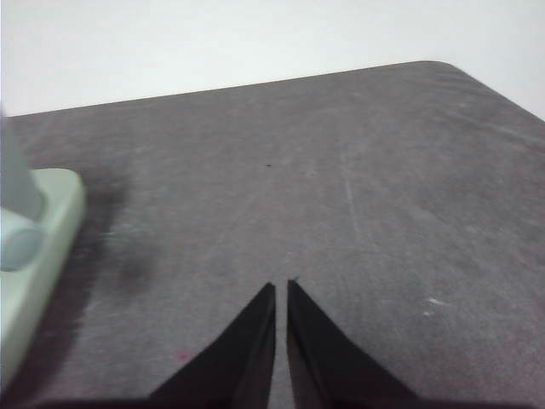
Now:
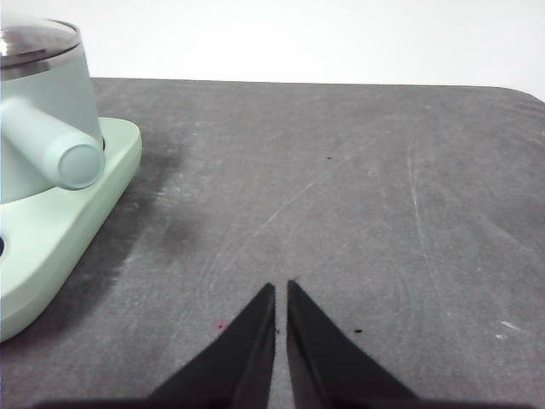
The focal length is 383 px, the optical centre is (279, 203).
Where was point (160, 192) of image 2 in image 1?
[110, 232]
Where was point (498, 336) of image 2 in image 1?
[426, 313]
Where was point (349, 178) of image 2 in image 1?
[289, 183]
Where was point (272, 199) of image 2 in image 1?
[219, 219]
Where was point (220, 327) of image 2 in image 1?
[183, 357]
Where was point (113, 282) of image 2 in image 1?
[76, 334]
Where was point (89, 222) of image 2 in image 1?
[43, 284]
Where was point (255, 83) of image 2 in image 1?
[190, 94]
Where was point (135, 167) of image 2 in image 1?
[80, 214]
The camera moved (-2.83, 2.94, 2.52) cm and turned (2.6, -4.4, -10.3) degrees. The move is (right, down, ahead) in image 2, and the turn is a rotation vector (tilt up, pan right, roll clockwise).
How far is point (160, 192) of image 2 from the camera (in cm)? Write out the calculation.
Match in image 1: (110, 232)
Lens distortion: small
With the camera's turn undone = (110, 232) rotated by (-2.6, 4.4, 10.3) degrees = (140, 221)
Parallax in y = 221 - 192 = 29 px
Pixels from centre = 221 - 203 = 18 px
Depth = (focal length · move down - pixels from centre · move ahead) / parallax = (383 · 2.94 - 18 · 2.52) / 29 = (1126.02 - 45.36) / 29 = 1080.66 / 29 = 37.3 cm
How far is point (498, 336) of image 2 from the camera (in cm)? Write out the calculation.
Match in image 1: (426, 313)
Lens distortion: small
With the camera's turn undone = (426, 313) rotated by (-2.6, 4.4, 10.3) degrees = (438, 364)
Parallax in x = 438 - 498 = -60 px
Pixels from centre = 438 - 279 = 159 px
Depth = (focal length · move right - pixels from centre · move ahead) / parallax = (383 · (-2.83) - 159 · 2.52) / (-60) = (-1083.89 - 400.68) / (-60) = -1484.57 / (-60) = 24.7 cm
